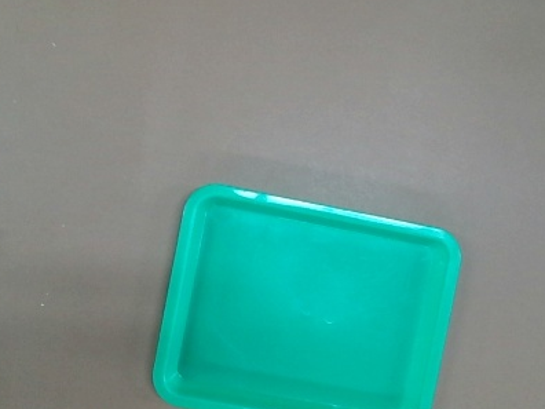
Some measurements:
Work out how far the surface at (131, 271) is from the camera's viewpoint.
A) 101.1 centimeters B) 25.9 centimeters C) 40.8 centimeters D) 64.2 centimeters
D
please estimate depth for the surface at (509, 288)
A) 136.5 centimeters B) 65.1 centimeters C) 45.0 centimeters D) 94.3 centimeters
B
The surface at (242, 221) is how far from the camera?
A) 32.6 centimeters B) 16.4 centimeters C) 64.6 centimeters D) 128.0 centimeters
C
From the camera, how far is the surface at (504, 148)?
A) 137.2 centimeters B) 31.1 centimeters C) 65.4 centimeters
C
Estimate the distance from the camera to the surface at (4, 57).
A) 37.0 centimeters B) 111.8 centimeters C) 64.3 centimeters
C
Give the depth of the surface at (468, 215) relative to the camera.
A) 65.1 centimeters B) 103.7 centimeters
A
